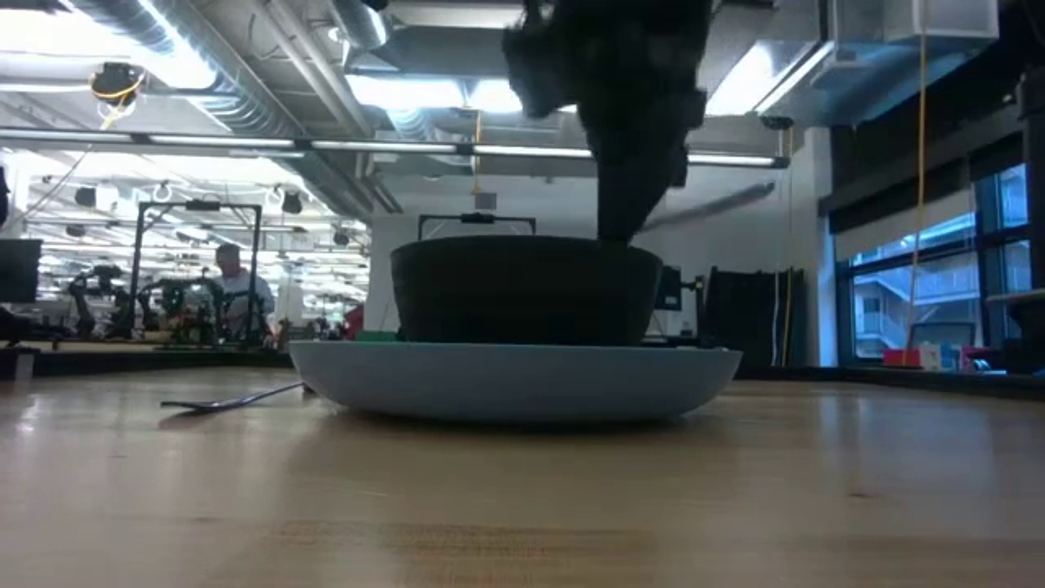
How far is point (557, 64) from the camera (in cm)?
30.1
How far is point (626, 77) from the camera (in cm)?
26.9
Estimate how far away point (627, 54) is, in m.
0.252
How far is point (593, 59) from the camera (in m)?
0.289
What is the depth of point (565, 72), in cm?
31.0
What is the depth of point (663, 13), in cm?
21.2
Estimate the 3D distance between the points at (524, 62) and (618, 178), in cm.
8.8
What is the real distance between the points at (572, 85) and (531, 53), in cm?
3.6
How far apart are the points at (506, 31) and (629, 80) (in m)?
0.081
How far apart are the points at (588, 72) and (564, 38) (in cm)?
7.4
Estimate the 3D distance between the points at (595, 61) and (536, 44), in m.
0.034
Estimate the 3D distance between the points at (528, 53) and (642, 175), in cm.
9.6
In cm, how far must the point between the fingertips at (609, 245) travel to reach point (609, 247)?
0.2
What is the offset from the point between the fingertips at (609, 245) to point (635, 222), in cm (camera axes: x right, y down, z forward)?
1.5, -1.3, 0.1
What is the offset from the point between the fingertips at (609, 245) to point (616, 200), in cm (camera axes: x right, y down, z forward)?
0.2, -2.4, -0.9
